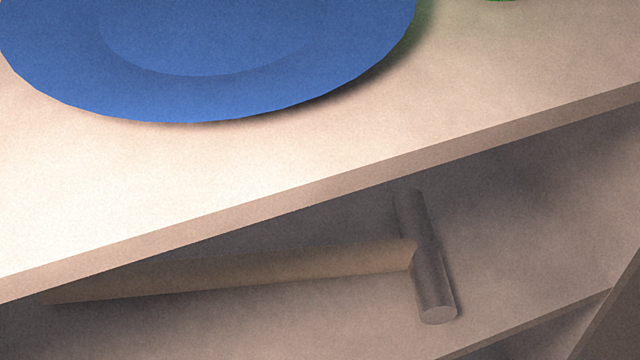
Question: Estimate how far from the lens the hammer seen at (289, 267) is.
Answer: about 45 cm

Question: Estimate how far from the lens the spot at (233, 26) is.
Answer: about 30 cm

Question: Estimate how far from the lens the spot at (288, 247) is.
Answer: about 49 cm

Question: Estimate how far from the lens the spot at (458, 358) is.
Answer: about 66 cm

